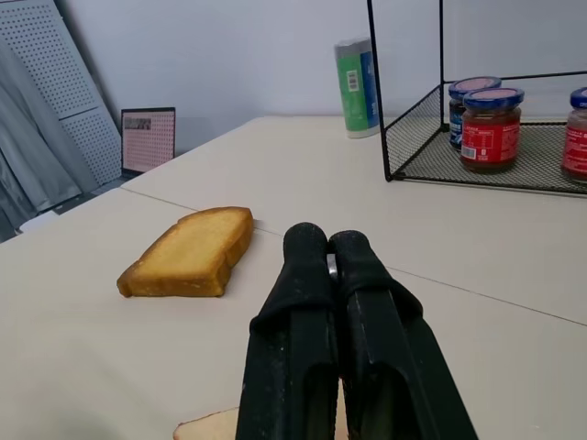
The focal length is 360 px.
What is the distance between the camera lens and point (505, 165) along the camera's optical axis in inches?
15.22

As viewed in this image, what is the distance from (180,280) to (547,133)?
1.527ft

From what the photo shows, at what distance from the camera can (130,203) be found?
1.942 ft

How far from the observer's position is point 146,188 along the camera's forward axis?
64.3 cm

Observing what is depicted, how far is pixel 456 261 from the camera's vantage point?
0.963 feet

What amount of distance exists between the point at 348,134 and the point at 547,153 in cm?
28.2

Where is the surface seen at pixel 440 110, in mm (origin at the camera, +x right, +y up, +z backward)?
(228, 165, -531)

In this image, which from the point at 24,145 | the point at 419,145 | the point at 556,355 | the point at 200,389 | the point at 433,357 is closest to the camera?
the point at 433,357

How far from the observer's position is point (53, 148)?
4.616 ft

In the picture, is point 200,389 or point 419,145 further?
point 419,145

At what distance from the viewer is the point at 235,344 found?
27.3 cm

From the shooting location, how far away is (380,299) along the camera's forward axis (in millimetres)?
67

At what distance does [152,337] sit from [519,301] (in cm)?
28.0

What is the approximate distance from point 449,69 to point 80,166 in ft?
4.71

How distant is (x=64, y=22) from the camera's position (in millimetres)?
1348

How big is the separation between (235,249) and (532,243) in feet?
0.86

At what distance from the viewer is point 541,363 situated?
0.20 meters

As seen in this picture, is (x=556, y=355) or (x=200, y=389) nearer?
(x=556, y=355)

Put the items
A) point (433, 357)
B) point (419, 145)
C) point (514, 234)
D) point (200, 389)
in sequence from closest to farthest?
point (433, 357), point (200, 389), point (514, 234), point (419, 145)

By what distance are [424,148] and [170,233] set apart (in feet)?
1.15

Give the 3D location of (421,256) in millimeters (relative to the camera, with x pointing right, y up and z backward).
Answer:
(116, -29, -310)

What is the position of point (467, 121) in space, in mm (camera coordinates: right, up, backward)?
(197, 109, -389)
